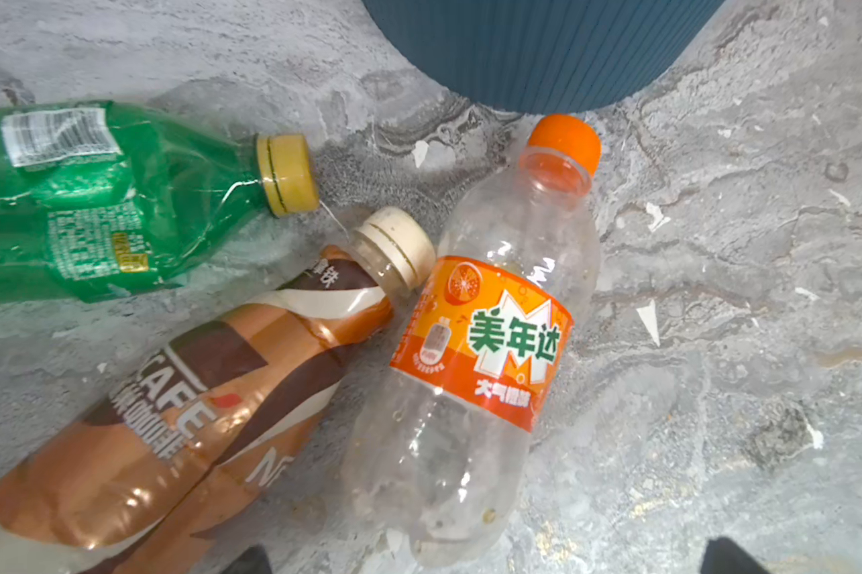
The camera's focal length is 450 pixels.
Compared with the spot now at the image centre, does the crushed green bottle located at 31,203 slip out of the picture earlier or later when the camera turns left?
=> later
If the camera image were accidentally flipped horizontally twice, which side of the gripper would the brown coffee bottle located at 148,453 be on, left or right?
=> left
With the gripper at the image centre, which of its sides is less likely to bump the crushed green bottle located at 31,203, right or left?
=> right
